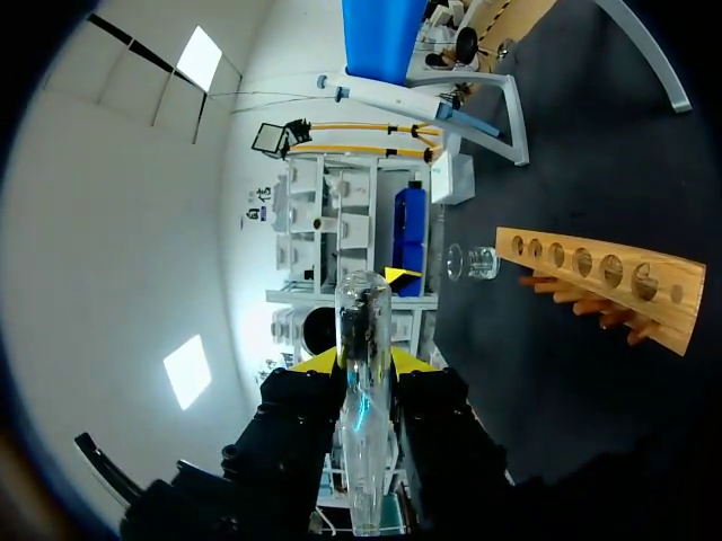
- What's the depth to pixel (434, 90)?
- Approximately 2034 millimetres
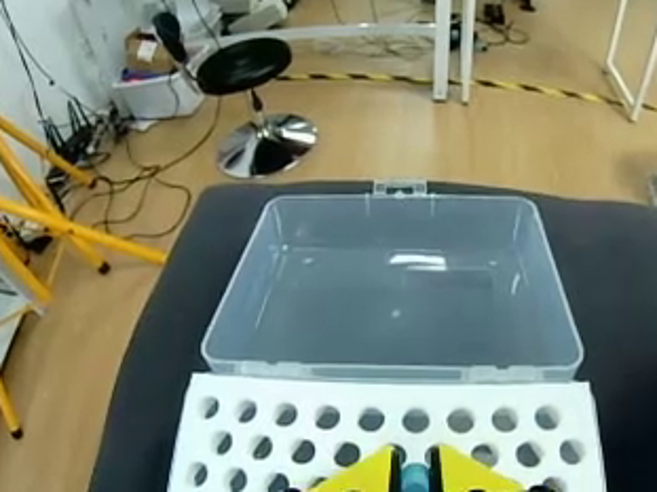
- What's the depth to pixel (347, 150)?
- Approximately 1546 millimetres
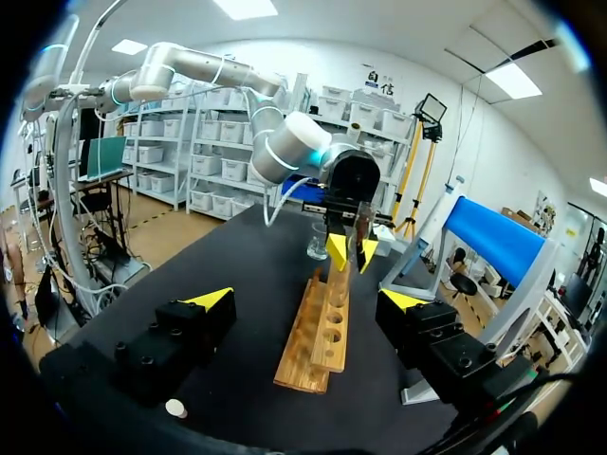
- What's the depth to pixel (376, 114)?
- Approximately 1637 millimetres
